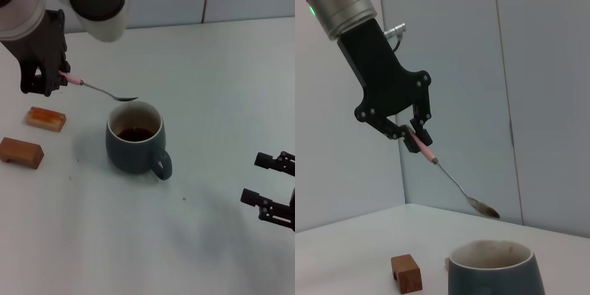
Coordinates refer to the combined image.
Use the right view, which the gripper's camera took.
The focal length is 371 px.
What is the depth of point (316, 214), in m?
0.896
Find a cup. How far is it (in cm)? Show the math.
Location: (495, 271)
Endpoints: (446, 267), (538, 267)
Size in pixels = 538 - 446 = 92 px
True size ≈ 8.3 cm
Depth = focal length * true size / size in pixels = 371 * 8.3 / 92 = 33.5 cm
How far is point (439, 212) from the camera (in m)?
0.897
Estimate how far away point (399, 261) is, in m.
0.527
